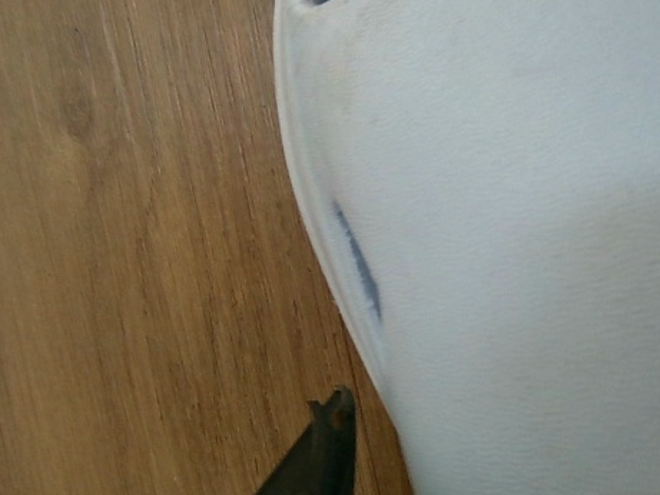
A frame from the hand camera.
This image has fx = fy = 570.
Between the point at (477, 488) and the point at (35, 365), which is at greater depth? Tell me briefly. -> Looks like the point at (35, 365).
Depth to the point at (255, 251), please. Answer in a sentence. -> It's roughly 127 millimeters from the lens.
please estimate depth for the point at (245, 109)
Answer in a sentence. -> The point at (245, 109) sits about 128 millimeters away.
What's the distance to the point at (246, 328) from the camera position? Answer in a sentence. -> It's roughly 127 millimeters from the lens.
